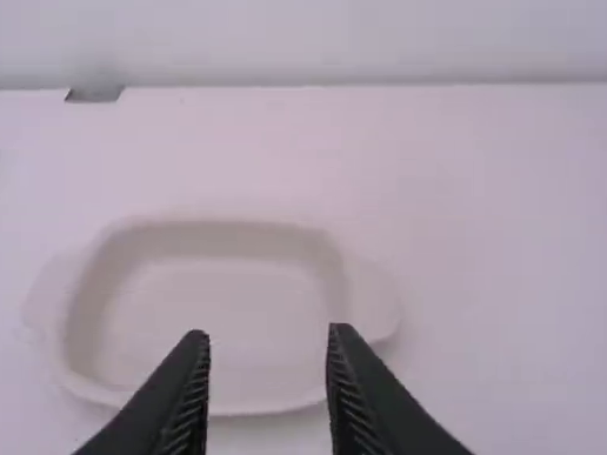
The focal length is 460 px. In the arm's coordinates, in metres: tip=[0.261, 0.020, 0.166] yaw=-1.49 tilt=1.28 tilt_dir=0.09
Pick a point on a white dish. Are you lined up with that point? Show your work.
White dish: at (207, 296)
Where the gripper would land, going straight down: below the image
Error right in the image ≈ -0.053 m
Error up in the image ≈ 0.149 m
Image right, in the arm's axes = (cos(yaw), sin(yaw)) = (cos(-1.49), sin(-1.49)) = (0.081, -0.997)
Image up, in the arm's axes = (-sin(yaw), cos(yaw)) = (0.997, 0.081)
Move = error right × image right + error up × image up = -0.053 × (0.081, -0.997) + 0.149 × (0.997, 0.081) = (0.144, 0.065) m
Target = tip + move = (0.261, 0.020) + (0.144, 0.065) = (0.405, 0.085) m
Distance to move = √(0.144² + 0.065²) = 0.158 m
Lined up (within 0.02 m)? 0.158 ≥ 0.02, so no
